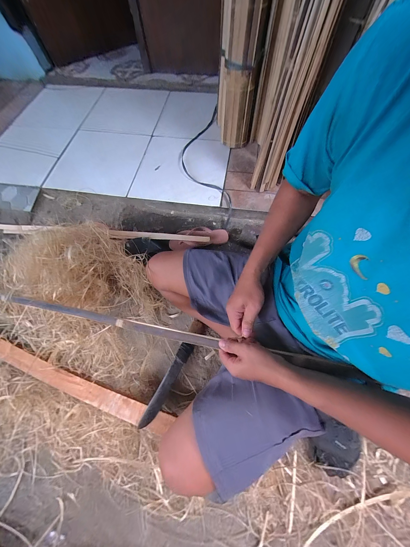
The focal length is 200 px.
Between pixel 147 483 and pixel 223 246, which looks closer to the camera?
pixel 147 483

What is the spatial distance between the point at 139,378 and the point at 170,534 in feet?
1.166

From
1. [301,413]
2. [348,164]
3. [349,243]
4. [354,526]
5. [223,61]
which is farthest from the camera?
[223,61]

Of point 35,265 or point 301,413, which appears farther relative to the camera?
point 35,265

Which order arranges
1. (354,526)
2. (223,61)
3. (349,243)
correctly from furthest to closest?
(223,61) → (354,526) → (349,243)

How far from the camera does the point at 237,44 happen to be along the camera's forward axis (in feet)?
2.144

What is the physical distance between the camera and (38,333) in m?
0.633

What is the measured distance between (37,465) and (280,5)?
4.901 ft

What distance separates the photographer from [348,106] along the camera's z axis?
0.682 ft

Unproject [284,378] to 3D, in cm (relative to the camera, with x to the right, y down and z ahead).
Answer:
(13.4, 17.6, 32.8)

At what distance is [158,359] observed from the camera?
0.633 metres

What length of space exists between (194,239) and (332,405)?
607 millimetres

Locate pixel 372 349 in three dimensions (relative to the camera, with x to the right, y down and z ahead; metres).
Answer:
(0.234, 0.107, 0.274)

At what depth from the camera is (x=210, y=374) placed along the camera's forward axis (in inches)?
24.32

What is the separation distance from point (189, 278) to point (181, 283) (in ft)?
0.198

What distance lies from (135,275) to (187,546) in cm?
70.3

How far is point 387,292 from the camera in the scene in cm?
23.1

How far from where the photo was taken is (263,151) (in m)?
0.705

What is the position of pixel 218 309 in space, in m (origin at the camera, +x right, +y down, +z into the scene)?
(0.037, 0.098, 0.539)

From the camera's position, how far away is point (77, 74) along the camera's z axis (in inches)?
46.86

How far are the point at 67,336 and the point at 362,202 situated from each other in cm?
77.7

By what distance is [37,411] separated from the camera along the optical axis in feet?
1.788

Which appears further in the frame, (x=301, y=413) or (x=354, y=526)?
(x=354, y=526)
